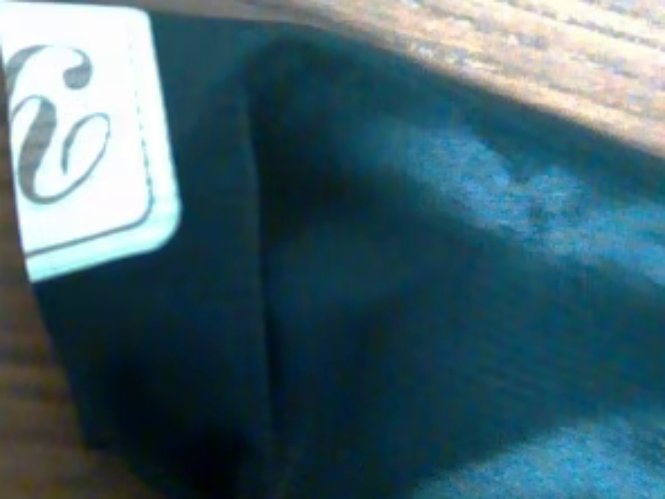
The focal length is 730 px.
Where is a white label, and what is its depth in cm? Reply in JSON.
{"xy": [95, 187], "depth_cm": 9.6}
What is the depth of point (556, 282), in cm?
12.0
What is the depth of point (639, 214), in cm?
12.6
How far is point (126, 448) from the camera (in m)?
0.097
